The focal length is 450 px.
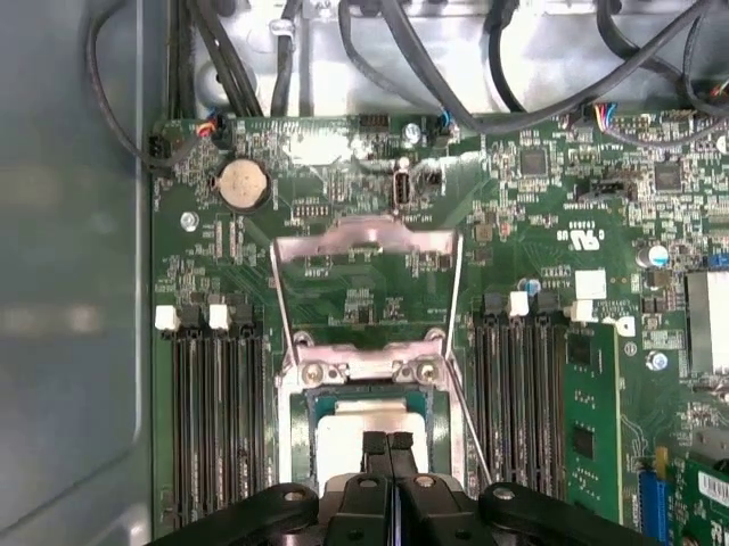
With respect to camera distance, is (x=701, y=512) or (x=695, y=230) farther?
(x=695, y=230)

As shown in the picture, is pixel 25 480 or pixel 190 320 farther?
pixel 190 320

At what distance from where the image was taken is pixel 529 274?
190mm

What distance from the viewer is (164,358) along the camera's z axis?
18.4 cm

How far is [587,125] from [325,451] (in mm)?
174

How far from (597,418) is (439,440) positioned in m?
0.060

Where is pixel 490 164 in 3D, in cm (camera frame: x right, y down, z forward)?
(5.5, -4.8, 19.2)

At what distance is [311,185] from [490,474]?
0.461ft

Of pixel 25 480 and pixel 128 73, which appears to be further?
pixel 128 73

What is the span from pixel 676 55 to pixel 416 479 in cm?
20.4

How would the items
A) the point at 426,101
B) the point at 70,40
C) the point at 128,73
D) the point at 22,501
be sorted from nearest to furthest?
the point at 22,501, the point at 70,40, the point at 128,73, the point at 426,101

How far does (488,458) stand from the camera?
0.184 m

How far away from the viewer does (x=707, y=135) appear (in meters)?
0.194

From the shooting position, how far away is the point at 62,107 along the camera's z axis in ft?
0.448

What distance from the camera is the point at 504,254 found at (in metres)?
0.190

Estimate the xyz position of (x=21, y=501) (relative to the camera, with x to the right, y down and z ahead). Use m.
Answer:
(-0.089, 0.059, 0.117)

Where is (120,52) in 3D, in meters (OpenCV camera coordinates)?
(-0.092, -0.086, 0.170)

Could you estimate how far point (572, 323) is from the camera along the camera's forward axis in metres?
0.174

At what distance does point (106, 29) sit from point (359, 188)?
4.28 inches

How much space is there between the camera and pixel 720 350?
0.177 metres

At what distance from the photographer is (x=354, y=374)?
7.13 inches

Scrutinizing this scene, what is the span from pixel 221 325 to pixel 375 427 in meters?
0.069

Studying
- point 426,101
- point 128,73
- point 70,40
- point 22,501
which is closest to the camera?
point 22,501
